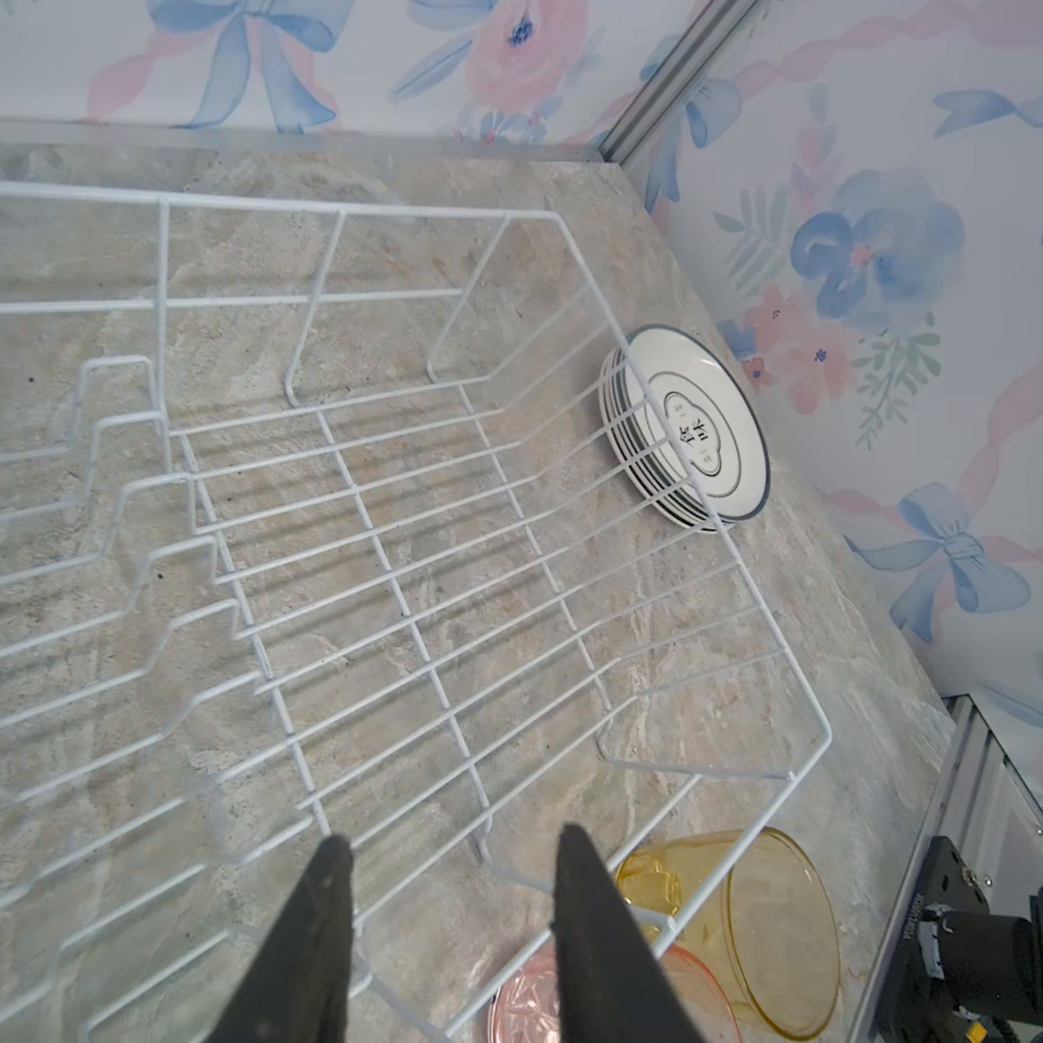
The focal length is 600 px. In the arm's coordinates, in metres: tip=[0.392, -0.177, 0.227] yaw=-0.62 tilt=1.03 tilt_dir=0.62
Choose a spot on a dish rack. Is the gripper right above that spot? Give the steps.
Dish rack: at (413, 678)
Spot straight below the gripper: (207, 864)
Offset right in the image ≈ 0.093 m
Offset up in the image ≈ 0.082 m
Image right, in the arm's axes = (cos(yaw), sin(yaw)) = (cos(-0.62), sin(-0.62)) = (0.814, -0.581)
Image up, in the arm's axes = (-sin(yaw), cos(yaw)) = (0.581, 0.814)
Move = offset right * image right + offset up * image up = 0.093 * (0.814, -0.581) + 0.082 * (0.581, 0.814) = (0.123, 0.013) m
New position = tip + move = (0.392, -0.177) + (0.123, 0.013) = (0.515, -0.164) m
Length of the move = sqrt(0.123^2 + 0.013^2) = 0.124 m
Lined up (within 0.02 m)? 0.124 >= 0.02, so no
